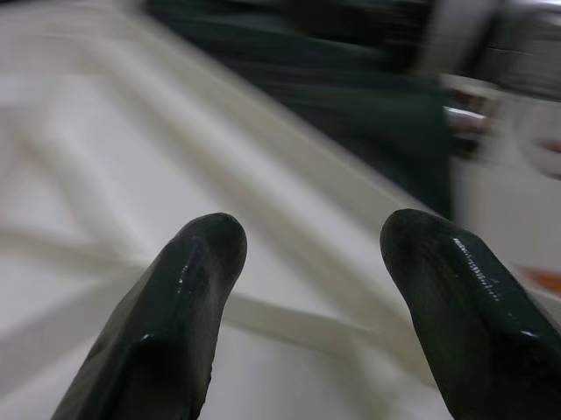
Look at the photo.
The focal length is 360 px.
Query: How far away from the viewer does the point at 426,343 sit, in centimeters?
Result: Roughly 7.7 centimeters.
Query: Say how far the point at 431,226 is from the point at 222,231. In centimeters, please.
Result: Roughly 4.9 centimeters.
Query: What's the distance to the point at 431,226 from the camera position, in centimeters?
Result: Roughly 7.9 centimeters.
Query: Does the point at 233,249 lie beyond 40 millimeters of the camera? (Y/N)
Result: Y.
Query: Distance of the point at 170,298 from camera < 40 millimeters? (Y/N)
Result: N.
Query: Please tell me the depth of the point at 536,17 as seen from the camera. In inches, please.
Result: Roughly 6.6 inches.
